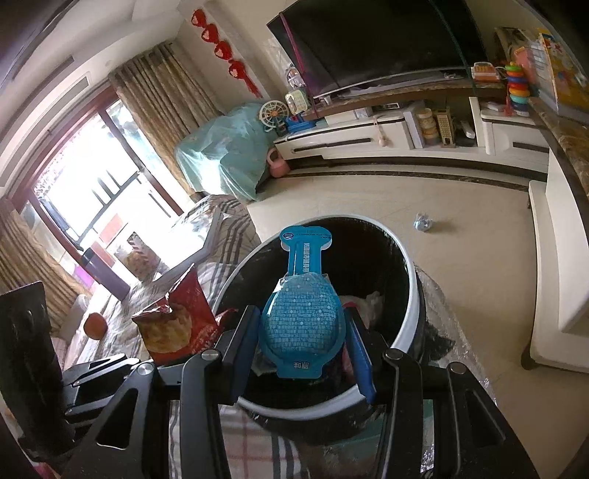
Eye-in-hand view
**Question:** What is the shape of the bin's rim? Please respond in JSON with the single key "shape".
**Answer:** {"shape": "round"}

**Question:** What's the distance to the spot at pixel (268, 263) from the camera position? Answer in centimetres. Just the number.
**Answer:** 27.2

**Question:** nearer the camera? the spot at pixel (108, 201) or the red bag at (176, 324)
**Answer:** red bag at (176, 324)

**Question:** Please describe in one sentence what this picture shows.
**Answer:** A gripper holds a blue printed item above a black-lined bin in a living room, with a television, a window with curtains and a checked cloth in view.

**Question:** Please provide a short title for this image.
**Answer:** Gripper at Work in a Living Room

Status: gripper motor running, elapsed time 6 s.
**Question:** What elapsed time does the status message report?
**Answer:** 6 s

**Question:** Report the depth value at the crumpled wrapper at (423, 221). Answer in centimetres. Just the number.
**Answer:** 77.4

